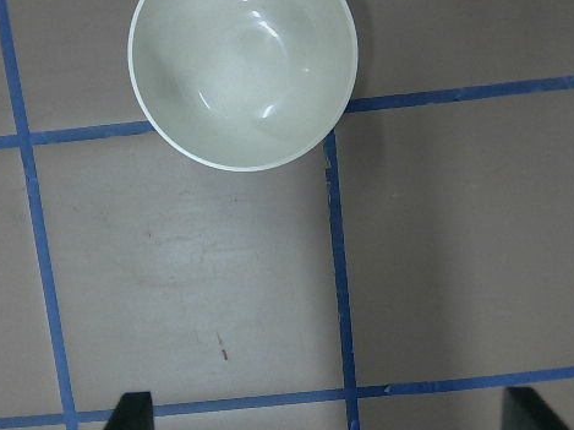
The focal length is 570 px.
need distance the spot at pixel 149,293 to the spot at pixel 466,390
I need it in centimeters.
~27.8 centimeters
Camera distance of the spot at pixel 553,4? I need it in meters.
The camera is 0.425 meters from the spot at pixel 553,4.
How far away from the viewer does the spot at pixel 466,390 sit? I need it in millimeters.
Depth: 485 millimeters.
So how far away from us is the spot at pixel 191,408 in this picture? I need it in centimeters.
Roughly 48.8 centimeters from the viewpoint.
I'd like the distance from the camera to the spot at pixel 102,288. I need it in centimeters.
It's about 46.8 centimeters away.
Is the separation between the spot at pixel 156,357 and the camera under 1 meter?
Yes.
